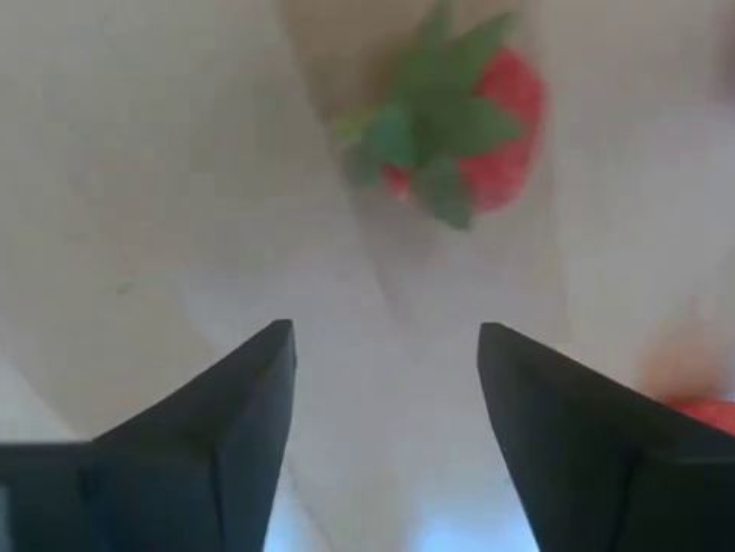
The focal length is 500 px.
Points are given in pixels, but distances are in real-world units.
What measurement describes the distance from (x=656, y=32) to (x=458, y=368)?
93 millimetres

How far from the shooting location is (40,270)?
0.104 meters

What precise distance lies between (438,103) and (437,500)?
0.132 metres

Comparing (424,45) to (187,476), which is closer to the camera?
(187,476)

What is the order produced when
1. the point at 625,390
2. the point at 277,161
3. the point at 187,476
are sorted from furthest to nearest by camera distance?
the point at 277,161, the point at 625,390, the point at 187,476

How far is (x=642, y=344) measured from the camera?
0.157 metres

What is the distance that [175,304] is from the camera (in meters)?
0.115

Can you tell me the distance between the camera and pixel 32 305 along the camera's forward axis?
10.8cm

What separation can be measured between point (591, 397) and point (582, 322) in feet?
0.256

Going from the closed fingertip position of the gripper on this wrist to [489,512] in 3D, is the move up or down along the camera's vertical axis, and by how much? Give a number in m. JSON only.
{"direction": "down", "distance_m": 0.067}

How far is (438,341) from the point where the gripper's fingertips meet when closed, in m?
0.032

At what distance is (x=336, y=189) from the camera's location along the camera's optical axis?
0.110m

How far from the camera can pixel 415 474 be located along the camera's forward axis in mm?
162

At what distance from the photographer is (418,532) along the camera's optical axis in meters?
0.179

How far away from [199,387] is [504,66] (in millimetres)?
85

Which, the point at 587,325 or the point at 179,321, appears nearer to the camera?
the point at 179,321

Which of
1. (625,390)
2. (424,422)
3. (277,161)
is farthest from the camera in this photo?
(424,422)

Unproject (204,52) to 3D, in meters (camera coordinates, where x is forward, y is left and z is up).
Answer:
(0.092, 0.031, 0.042)

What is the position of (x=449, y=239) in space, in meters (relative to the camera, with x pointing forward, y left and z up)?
(0.123, -0.020, 0.009)

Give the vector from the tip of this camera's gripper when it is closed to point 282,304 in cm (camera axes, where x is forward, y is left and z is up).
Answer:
(1.2, 2.4, 1.2)

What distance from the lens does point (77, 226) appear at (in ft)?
0.333

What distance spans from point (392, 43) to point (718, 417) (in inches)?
6.04

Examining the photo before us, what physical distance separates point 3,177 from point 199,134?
0.131 ft

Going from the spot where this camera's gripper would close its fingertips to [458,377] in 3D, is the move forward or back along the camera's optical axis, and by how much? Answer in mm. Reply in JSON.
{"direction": "forward", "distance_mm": 36}

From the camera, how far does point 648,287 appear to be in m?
0.147

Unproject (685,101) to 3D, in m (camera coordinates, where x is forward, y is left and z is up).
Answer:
(0.121, -0.075, 0.041)
